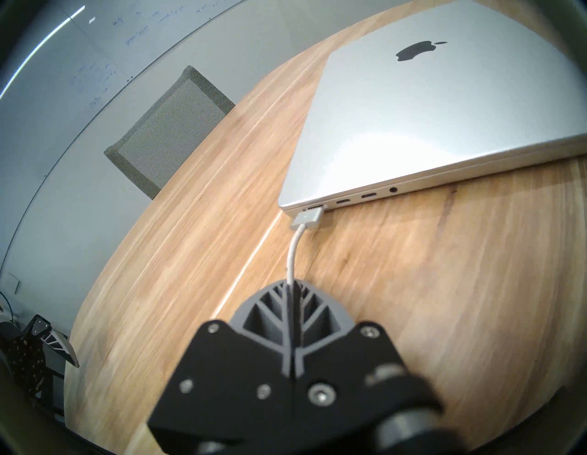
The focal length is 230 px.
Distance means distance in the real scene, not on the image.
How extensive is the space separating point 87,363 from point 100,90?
5.663 ft

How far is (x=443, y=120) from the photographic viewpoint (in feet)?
0.347

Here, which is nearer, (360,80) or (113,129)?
(360,80)

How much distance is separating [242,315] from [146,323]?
17.7cm

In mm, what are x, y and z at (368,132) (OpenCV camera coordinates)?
(50, -57, 138)

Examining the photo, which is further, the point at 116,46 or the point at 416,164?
the point at 116,46

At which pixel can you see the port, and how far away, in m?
(314, 207), 0.136 m

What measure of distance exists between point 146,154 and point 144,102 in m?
1.026

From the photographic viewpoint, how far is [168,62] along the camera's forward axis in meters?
1.426

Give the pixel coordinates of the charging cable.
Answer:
(291,254)

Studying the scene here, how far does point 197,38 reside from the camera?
4.968 ft

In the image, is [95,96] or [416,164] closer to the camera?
[416,164]

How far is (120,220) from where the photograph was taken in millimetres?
1423

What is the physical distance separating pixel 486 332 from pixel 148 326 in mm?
245

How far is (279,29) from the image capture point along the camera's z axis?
1.937m

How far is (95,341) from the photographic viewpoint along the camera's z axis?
25.8 cm

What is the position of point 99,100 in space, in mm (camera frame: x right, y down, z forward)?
(-1252, -800, 1204)

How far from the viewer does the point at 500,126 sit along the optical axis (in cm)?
8.3

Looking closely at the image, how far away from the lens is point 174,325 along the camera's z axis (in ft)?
0.551
